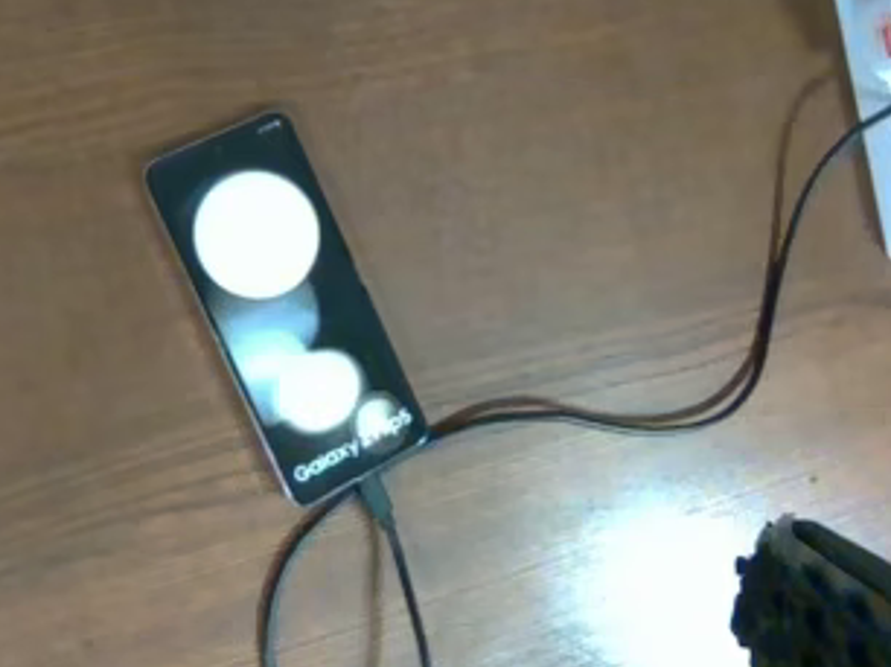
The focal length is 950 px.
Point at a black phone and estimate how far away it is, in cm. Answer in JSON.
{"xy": [240, 196], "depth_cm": 41.6}
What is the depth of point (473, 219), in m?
0.46
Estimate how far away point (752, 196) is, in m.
0.51
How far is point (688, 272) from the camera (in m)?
0.49
